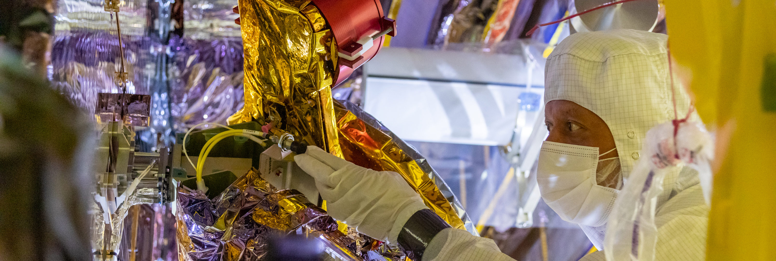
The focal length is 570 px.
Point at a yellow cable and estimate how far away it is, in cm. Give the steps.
Pixel: (210, 147)
Endpoints: (196, 183), (237, 129)
Size in the image = √((237 - 196)² + (183 - 129)²) = 68 px
Real size ≈ 9.8 cm
Distance from the camera = focal length × real size / size in the image = 570 × 9.8 / 68 = 82.1 cm
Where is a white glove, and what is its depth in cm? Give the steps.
Pixel: (361, 193)
Endpoints: (294, 156), (409, 218)
Size in the image = √((409 - 294)² + (218 - 156)²) = 131 px
Real size ≈ 19.1 cm
Distance from the camera = focal length × real size / size in the image = 570 × 19.1 / 131 = 83.1 cm
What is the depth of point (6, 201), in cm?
37.7
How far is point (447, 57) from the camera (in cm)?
154.4
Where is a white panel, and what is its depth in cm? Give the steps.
Pixel: (445, 111)
Endpoints: (365, 101), (516, 117)
Size in the image = √((516 - 365)² + (117 - 101)²) = 152 px
Real size ≈ 40.6 cm
Distance from the camera = focal length × real size / size in the image = 570 × 40.6 / 152 = 152.2 cm
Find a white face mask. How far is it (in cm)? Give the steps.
Pixel: (574, 183)
Endpoints: (545, 141), (601, 224)
Size in the image = √((601 - 545)² + (224 - 141)²) = 100 px
Real size ≈ 15.0 cm
Distance from the camera = focal length × real size / size in the image = 570 × 15.0 / 100 = 85.5 cm
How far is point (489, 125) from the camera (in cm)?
155.5
